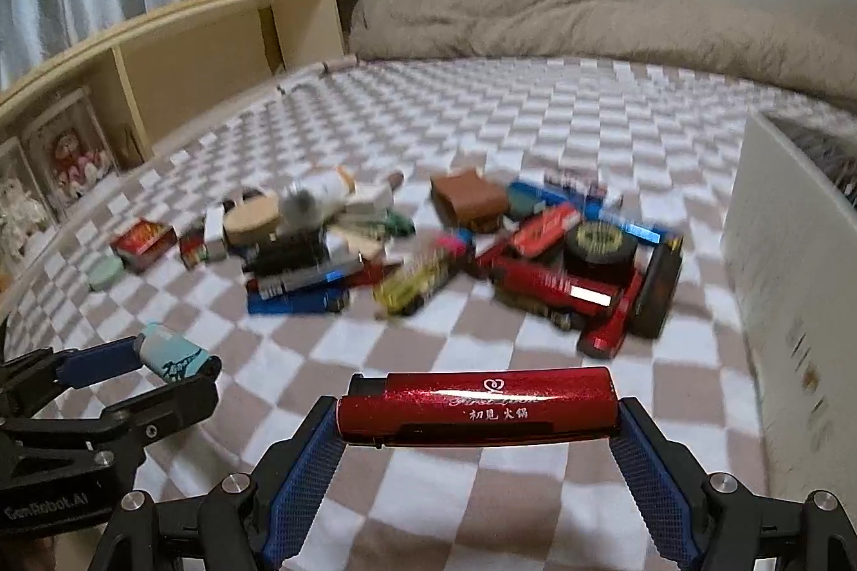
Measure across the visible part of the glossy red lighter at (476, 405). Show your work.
Real size ~ 2.1 cm
Opposite edges: (476, 372), (478, 446)
Apparent size = sqrt((478 - 476)**2 + (446 - 372)**2) = 74 px
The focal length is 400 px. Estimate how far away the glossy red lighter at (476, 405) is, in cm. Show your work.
Distance = focal length * real size / apparent size = 400 * 2.1 / 74 = 11.4 cm
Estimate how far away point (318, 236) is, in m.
0.277
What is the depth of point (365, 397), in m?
0.106
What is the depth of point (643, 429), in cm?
9.4
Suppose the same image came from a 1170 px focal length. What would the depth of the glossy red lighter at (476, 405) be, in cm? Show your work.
Distance = focal length * real size / apparent size = 1170 * 2.1 / 74 = 33.2 cm
